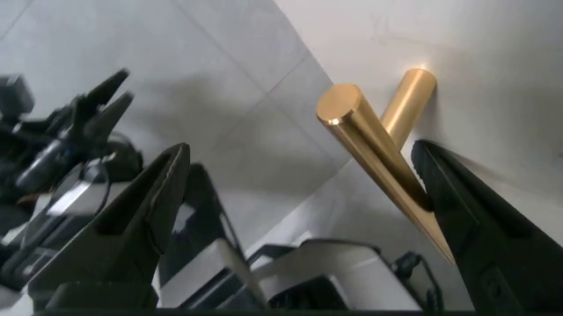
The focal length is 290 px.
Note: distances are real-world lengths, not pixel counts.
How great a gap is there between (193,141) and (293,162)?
0.285m

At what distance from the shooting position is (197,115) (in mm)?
640

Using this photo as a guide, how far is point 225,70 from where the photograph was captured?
1.919ft

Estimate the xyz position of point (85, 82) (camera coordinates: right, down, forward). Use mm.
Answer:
(-358, -141, 529)

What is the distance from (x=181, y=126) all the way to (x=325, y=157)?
0.412 metres

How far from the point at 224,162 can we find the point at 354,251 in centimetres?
39.0

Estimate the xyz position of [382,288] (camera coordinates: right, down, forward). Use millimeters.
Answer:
(167, 215, 479)

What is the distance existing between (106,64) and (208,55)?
181 mm

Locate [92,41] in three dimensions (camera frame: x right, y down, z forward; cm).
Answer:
(-32.0, -20.0, 48.9)

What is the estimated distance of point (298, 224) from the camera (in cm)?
95.2

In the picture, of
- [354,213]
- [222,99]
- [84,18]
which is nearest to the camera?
[84,18]

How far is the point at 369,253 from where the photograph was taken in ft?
1.725

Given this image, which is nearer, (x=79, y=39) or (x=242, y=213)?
(x=79, y=39)

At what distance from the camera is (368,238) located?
2.594ft

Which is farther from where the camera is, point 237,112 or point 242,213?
point 242,213

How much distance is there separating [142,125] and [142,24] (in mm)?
211

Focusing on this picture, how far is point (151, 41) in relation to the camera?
1.674 ft

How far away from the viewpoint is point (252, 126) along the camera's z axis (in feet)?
2.302

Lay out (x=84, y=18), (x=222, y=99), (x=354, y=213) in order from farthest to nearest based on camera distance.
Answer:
(x=354, y=213) > (x=222, y=99) > (x=84, y=18)

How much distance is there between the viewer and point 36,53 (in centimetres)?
48.7

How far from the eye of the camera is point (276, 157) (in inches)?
31.29

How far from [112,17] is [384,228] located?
2.481ft

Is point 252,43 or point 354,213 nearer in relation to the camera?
point 252,43
